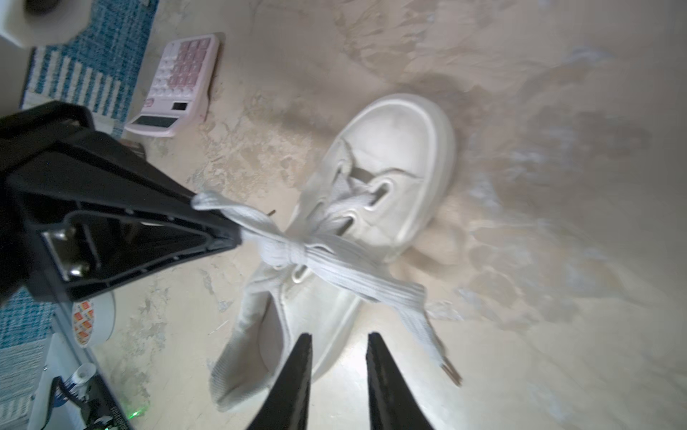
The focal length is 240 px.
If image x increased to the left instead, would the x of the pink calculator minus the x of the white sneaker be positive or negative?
Positive
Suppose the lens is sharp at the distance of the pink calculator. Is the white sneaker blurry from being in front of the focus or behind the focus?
In front of the focus
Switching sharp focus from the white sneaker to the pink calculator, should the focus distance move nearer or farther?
Farther
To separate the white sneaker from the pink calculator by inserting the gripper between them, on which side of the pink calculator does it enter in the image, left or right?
Right
